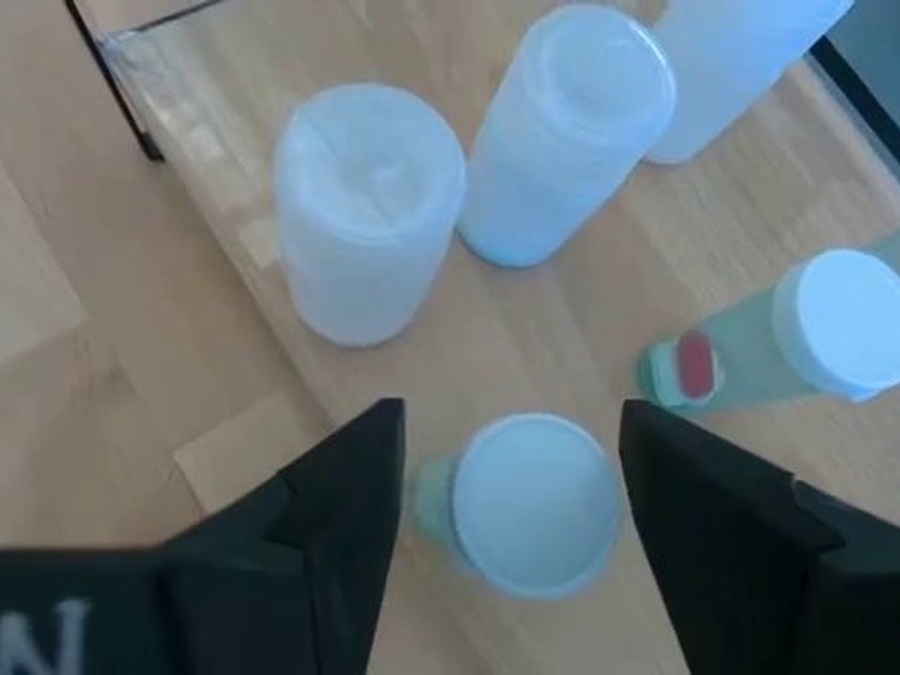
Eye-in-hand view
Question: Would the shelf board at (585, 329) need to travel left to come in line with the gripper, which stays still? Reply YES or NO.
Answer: YES

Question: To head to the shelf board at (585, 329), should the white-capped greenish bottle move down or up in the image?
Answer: up

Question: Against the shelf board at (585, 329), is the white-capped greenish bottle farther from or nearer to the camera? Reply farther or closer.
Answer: closer

